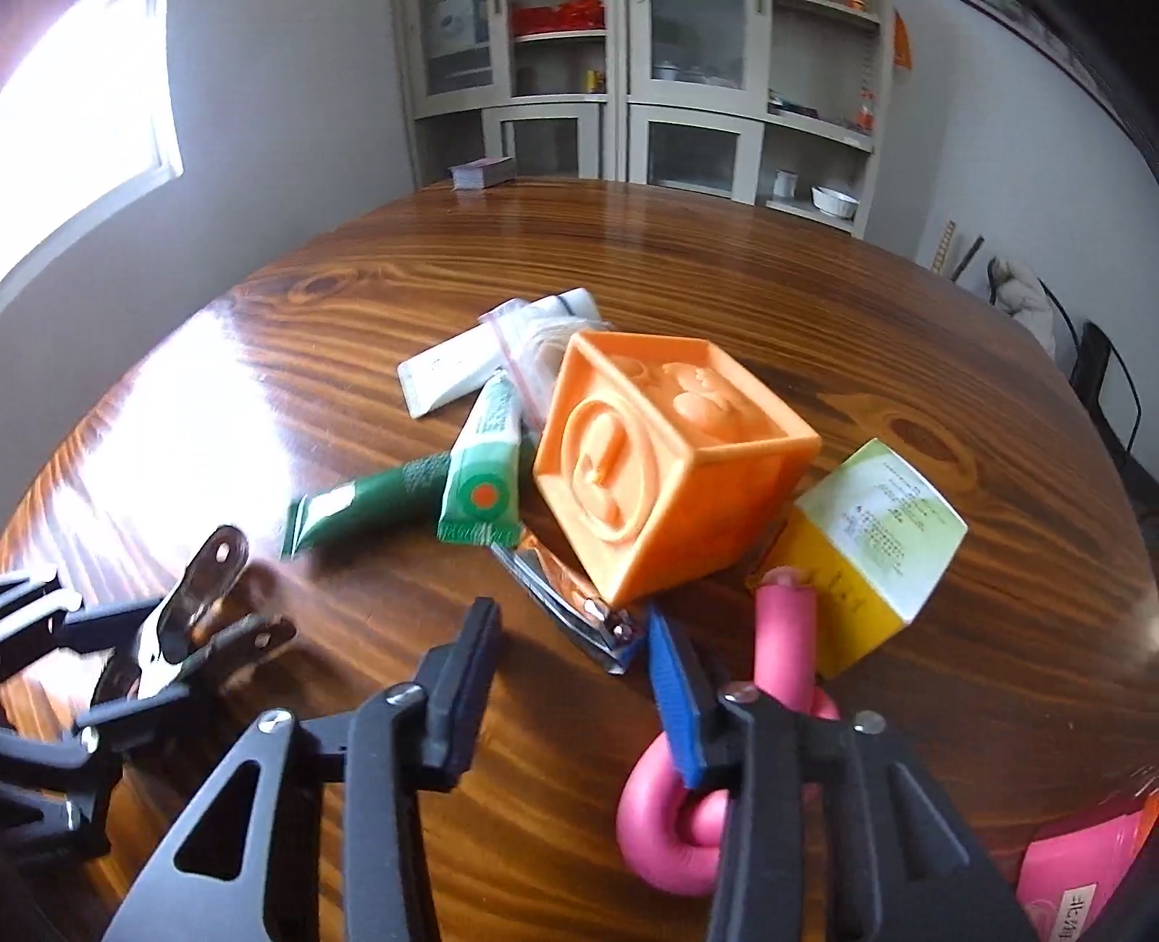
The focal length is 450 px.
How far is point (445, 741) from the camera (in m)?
0.067
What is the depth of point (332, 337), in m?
0.249
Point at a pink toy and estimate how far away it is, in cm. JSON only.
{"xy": [670, 842], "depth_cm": 7.3}
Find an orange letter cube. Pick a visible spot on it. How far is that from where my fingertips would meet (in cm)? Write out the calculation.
Where the fingertips would meet: at (572, 618), depth ≈ 12.9 cm
Orange letter cube: at (670, 456), depth ≈ 9.1 cm
Forward = object depth - fingertip depth = 9.1 - 12.9 = -3.8 cm
Right of the fingertips ≈ 2.0 cm
Down from the fingertips ≈ -4.5 cm
Distance = sqrt(forward^2 + right^2 + down^2) = sqrt((-3.8)^2 + 2.0^2 + (-4.5)^2) = 6.2 cm
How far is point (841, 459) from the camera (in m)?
0.171
